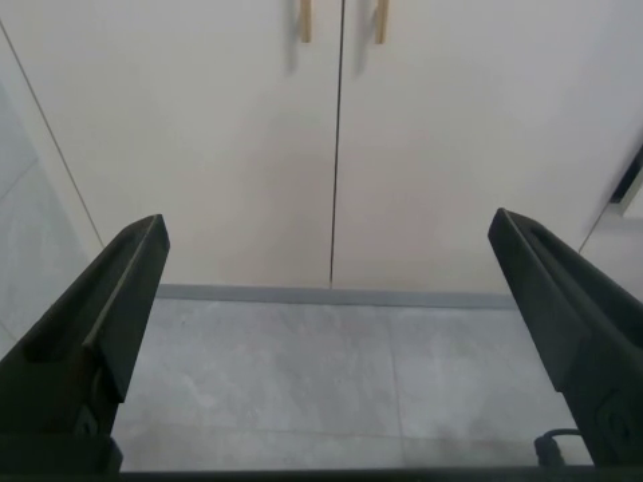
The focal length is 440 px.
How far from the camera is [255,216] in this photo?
0.72 metres

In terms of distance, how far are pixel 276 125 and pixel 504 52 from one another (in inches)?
11.70

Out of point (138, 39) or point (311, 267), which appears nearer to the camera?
point (138, 39)

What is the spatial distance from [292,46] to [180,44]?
0.14 meters

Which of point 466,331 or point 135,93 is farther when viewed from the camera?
point 466,331

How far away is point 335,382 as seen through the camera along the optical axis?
857 millimetres

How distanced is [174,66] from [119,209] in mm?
279

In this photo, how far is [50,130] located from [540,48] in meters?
0.65

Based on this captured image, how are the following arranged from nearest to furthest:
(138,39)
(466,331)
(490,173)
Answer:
(138,39) → (490,173) → (466,331)

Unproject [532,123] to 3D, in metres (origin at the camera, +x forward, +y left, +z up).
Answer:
(0.603, -0.286, 0.159)

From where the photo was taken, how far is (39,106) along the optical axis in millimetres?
570

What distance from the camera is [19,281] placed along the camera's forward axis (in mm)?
581

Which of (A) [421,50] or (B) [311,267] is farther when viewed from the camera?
(B) [311,267]

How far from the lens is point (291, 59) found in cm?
53.6

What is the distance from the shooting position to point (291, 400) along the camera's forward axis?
2.718 ft

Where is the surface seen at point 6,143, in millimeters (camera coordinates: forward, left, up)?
(553, 419, 129)

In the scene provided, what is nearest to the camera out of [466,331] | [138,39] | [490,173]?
[138,39]

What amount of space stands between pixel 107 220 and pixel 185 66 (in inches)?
12.68

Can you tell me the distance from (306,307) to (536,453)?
1.678 ft

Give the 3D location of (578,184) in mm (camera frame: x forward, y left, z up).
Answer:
(675, -389, 86)

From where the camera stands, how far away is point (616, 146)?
2.065 feet

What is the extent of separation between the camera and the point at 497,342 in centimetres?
92.7

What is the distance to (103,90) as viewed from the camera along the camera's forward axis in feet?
1.83
